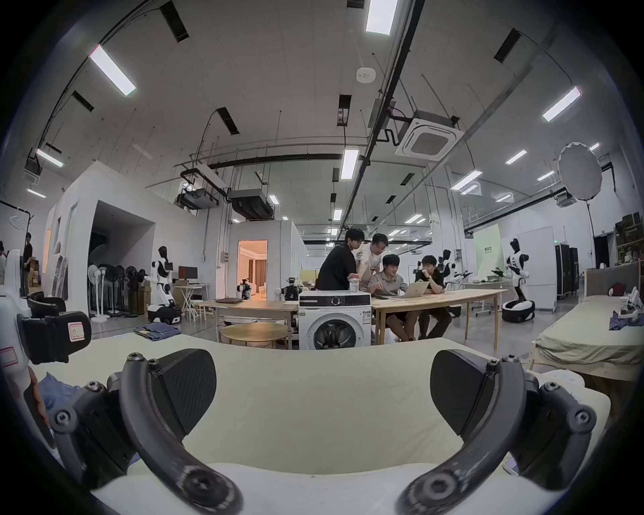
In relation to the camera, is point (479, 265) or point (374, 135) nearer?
point (374, 135)

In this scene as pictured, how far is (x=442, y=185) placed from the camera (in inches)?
235.56

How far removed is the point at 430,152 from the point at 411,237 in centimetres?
708.0

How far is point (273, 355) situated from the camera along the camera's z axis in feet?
2.909

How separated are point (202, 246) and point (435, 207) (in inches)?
328.11

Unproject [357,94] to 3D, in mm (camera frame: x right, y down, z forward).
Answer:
(870, -4005, 3515)

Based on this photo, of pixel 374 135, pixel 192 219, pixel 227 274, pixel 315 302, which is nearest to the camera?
pixel 315 302

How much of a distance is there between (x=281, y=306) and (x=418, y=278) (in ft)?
5.771

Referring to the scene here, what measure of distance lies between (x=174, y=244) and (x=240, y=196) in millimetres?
2438

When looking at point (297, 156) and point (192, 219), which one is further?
point (192, 219)

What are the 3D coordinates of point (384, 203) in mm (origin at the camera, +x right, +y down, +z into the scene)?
(3497, -2998, 9977)

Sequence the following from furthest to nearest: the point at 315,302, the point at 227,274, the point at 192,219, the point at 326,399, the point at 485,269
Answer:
1. the point at 227,274
2. the point at 192,219
3. the point at 485,269
4. the point at 315,302
5. the point at 326,399

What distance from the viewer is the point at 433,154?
9.604 feet

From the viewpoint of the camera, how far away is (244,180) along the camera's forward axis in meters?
7.410

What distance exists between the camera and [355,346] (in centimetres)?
143.5

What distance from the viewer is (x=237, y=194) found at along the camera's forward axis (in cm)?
509.7

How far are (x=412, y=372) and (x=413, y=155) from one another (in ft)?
12.287

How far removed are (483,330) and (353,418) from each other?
10.782ft

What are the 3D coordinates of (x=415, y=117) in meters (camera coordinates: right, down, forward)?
(1.500, -2.237, 2.273)

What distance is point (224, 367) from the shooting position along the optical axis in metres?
0.665

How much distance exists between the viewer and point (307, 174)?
24.311 feet

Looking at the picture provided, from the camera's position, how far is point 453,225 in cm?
576.0
